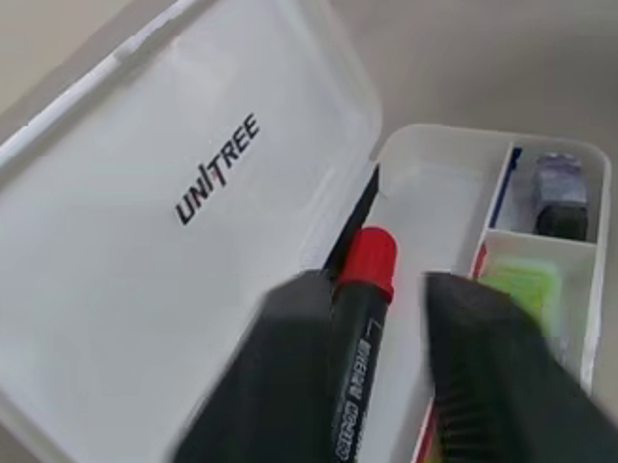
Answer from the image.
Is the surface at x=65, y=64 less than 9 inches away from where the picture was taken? No.
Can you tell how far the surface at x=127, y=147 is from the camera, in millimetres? 190 millimetres.
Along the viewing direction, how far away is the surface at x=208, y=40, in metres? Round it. 0.22 metres.
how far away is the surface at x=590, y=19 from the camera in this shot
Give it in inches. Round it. 16 inches.
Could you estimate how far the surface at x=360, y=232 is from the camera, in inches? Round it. 10 inches.
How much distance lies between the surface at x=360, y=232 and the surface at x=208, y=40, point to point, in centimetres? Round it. 9 centimetres.
